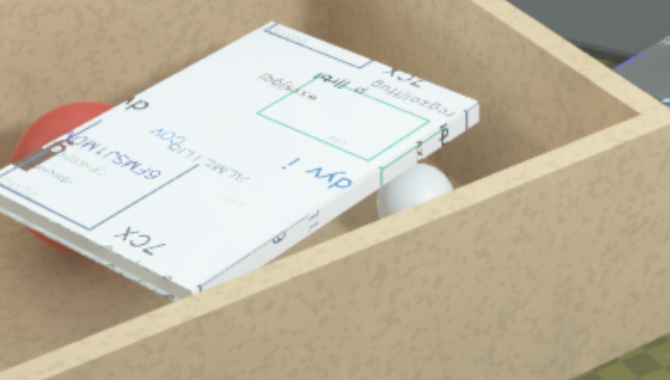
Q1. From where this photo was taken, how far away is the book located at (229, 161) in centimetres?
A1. 91.6 cm

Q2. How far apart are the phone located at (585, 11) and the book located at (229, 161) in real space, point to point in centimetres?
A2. 34.1 cm

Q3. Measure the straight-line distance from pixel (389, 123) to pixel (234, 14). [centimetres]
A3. 16.3 cm

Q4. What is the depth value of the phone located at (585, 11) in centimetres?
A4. 117.5 cm

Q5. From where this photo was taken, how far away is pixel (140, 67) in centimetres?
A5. 105.0 cm

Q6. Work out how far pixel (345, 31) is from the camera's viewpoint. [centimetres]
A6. 109.3 cm

